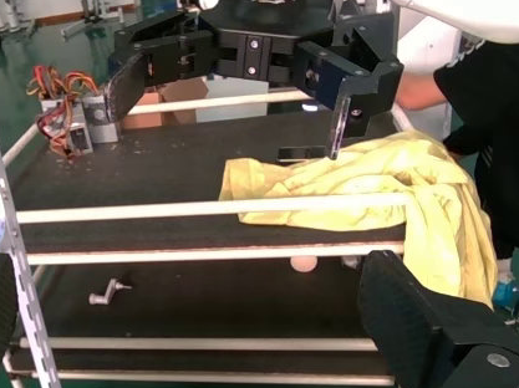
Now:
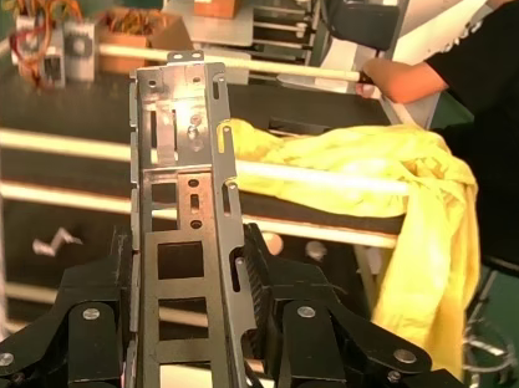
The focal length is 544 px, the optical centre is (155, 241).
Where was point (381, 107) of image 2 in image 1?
[390, 115]
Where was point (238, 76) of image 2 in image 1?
[255, 110]
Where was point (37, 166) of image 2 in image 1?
[75, 232]
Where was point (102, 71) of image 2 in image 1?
[124, 130]
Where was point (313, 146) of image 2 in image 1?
[314, 171]
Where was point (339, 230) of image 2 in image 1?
[350, 245]
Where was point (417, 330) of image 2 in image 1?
hidden
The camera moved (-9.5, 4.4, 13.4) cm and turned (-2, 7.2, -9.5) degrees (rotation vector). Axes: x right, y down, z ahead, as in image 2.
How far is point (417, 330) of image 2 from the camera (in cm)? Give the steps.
In image 1: hidden, so can't triangulate
Depth by eye ≈ 103.4 cm
